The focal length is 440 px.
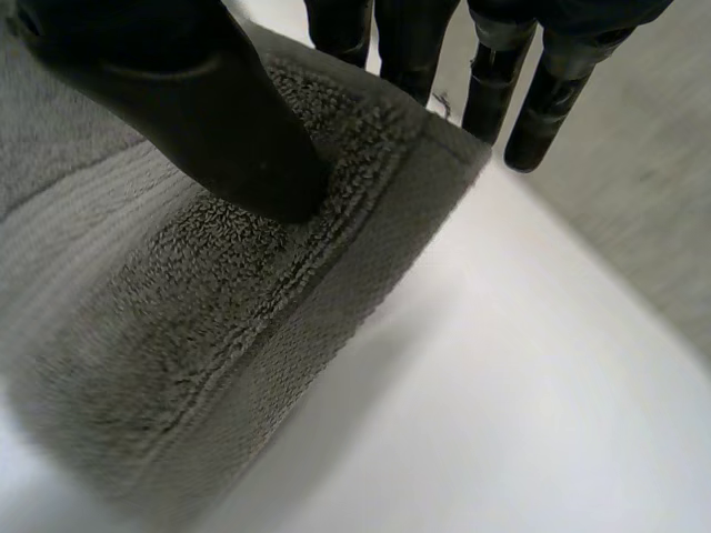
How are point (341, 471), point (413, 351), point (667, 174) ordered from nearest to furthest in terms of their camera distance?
point (341, 471)
point (413, 351)
point (667, 174)

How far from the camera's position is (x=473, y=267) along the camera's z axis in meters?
0.435

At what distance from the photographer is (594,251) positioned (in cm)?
55.2

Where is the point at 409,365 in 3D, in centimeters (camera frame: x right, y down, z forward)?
(4.3, 7.6, 32.5)

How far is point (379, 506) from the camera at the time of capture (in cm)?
24.9

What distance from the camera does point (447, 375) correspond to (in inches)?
13.03

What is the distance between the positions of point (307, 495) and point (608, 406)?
0.297m

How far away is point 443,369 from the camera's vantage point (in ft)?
1.097

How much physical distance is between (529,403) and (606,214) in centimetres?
30.5

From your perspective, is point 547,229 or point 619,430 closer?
point 619,430

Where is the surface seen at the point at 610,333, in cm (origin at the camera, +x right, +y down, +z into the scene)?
(28.7, 7.9, 48.2)

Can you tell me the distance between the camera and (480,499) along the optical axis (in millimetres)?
278

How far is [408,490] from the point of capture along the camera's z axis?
261 mm

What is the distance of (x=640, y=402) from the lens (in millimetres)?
424

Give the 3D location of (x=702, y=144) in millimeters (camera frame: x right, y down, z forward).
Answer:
(374, -126, 462)

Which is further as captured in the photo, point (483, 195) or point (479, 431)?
point (483, 195)

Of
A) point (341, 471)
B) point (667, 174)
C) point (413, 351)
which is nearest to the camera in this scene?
point (341, 471)

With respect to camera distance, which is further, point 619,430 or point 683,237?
point 683,237

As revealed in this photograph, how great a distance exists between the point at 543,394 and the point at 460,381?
0.276ft

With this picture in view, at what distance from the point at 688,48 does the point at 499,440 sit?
0.443m

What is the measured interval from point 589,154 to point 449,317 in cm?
30.7

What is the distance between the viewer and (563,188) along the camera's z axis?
0.550 metres

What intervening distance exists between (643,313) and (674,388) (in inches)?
3.83
